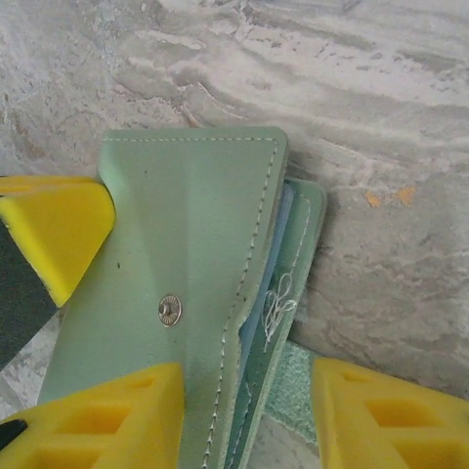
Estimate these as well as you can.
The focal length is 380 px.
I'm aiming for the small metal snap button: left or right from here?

left

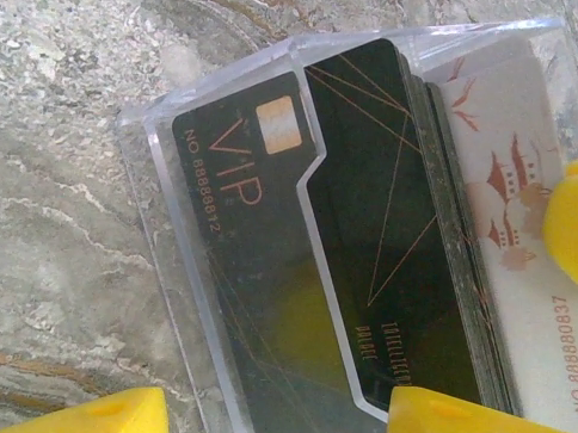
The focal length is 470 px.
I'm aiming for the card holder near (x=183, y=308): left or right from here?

left

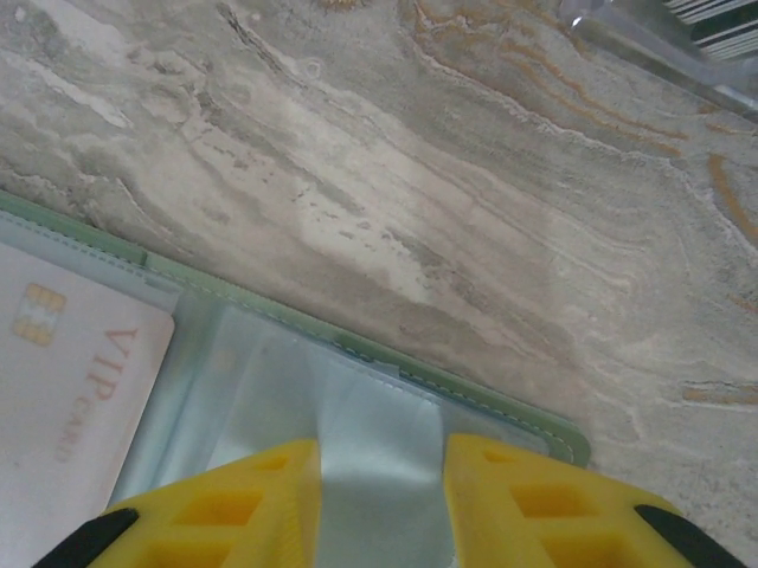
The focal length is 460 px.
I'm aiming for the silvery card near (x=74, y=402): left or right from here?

left

